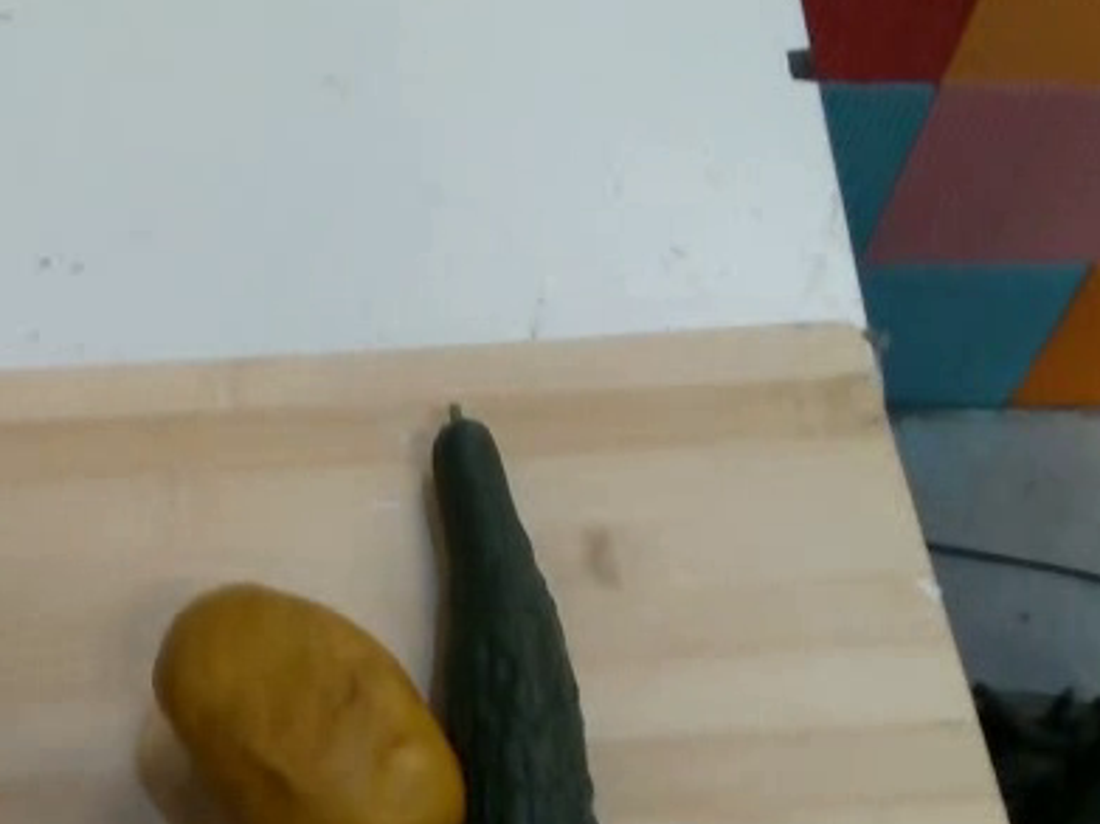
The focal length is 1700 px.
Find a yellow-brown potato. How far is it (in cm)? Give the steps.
Position in the image: (305, 726)
Endpoints: (226, 803), (405, 672)
Size in pixels = √((405 - 226)² + (803 - 672)²) = 222 px
Real size ≈ 5.3 cm
Distance = focal length · real size / size in pixels = 1700 · 5.3 / 222 = 40.6 cm
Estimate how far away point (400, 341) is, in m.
0.547
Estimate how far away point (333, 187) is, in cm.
58.0
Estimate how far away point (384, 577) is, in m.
0.487
